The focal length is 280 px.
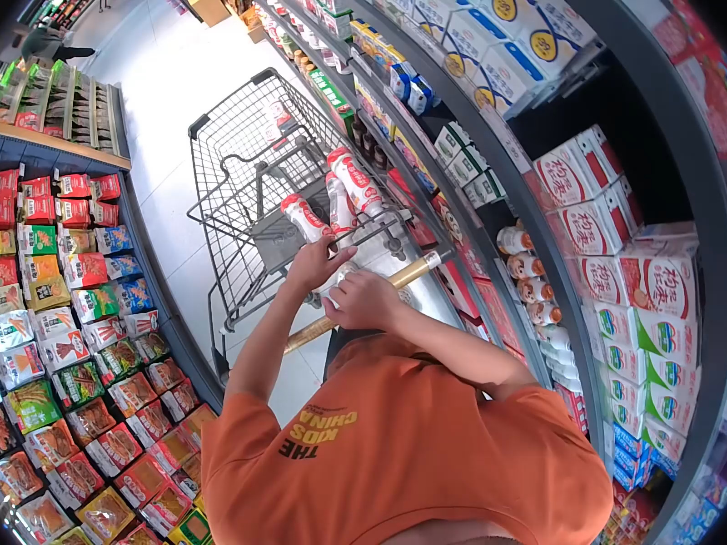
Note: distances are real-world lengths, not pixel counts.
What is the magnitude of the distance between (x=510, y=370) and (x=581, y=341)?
13.0cm

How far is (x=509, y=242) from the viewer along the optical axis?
0.53m

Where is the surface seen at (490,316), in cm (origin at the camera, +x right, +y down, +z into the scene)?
(43.2, 14.7, 87.5)

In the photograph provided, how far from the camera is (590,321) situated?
30.8 cm

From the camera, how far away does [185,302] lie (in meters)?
1.52

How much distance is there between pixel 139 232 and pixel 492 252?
1.98 metres

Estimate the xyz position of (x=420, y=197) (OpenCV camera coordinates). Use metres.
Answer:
(0.187, -0.245, 0.881)

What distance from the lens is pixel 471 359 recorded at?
39.8 cm

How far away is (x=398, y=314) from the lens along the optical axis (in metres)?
0.42

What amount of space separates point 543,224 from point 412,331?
0.25 meters

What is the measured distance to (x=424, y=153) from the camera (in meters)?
0.60

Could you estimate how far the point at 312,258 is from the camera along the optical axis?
514 millimetres

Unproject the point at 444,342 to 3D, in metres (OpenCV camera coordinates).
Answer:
(0.125, 0.107, 0.412)

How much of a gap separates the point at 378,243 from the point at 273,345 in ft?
3.38

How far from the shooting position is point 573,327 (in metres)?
0.34

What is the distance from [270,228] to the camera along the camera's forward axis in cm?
73.4
